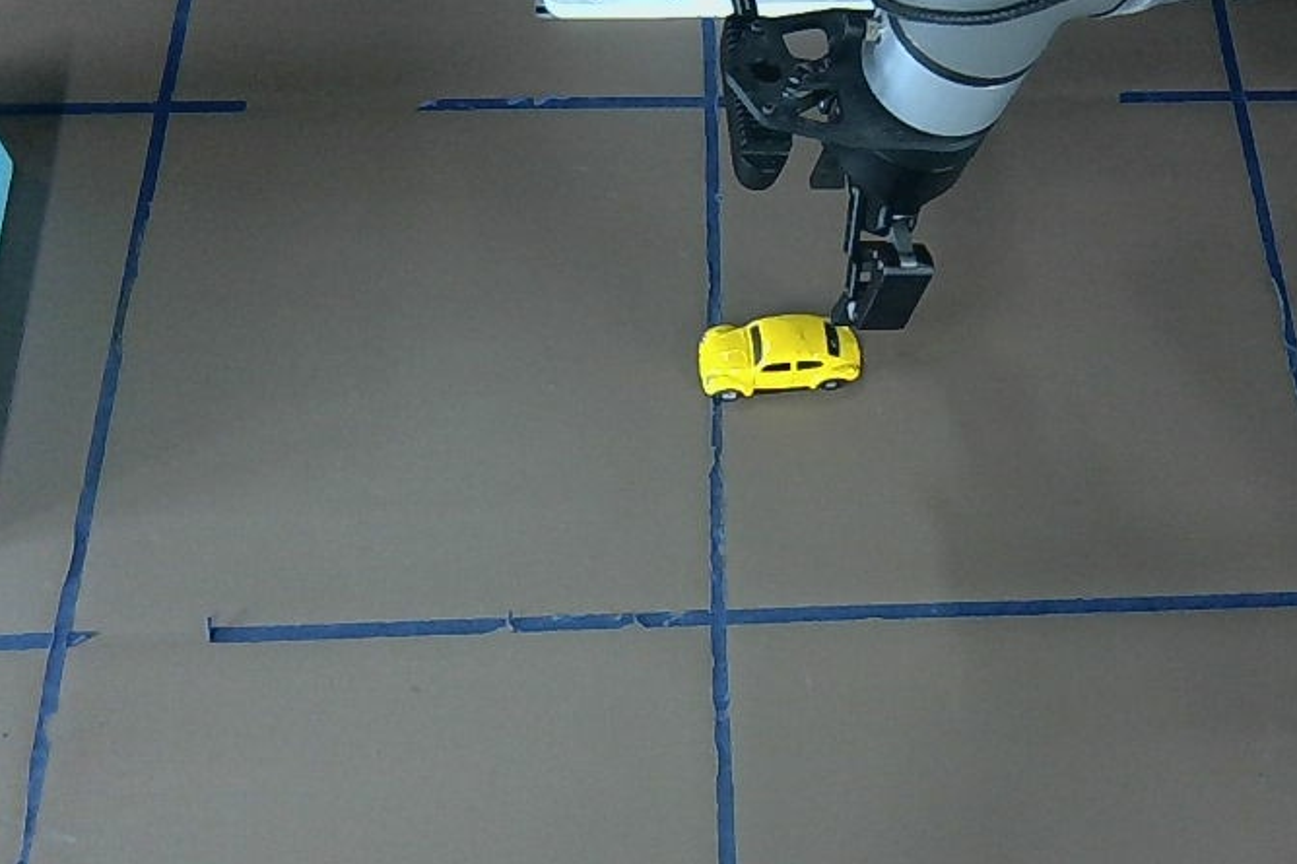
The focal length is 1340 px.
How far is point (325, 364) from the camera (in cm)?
89.0
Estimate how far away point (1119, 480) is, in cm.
88.6
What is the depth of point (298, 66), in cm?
99.3
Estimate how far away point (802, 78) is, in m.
0.62
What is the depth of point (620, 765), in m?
0.79
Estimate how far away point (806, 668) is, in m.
0.82
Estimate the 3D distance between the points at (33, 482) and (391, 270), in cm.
26.0
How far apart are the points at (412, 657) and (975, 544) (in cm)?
35.6
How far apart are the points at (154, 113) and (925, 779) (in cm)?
72.0
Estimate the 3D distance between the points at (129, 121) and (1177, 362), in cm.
76.6
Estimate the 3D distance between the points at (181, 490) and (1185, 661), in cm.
64.3
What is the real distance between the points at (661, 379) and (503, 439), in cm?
11.0
